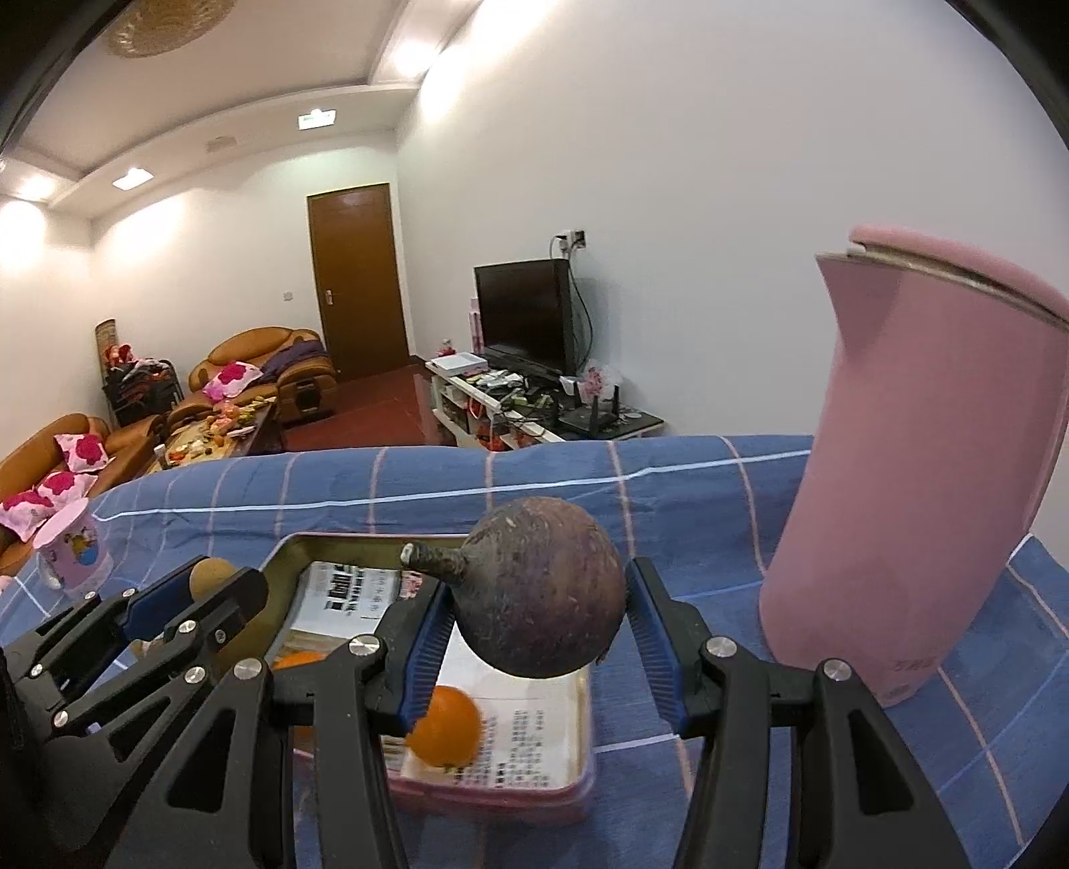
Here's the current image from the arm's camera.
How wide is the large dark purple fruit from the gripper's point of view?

about 4.2 cm

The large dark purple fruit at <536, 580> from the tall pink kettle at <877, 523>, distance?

about 13.8 cm

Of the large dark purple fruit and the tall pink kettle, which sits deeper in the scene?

the tall pink kettle

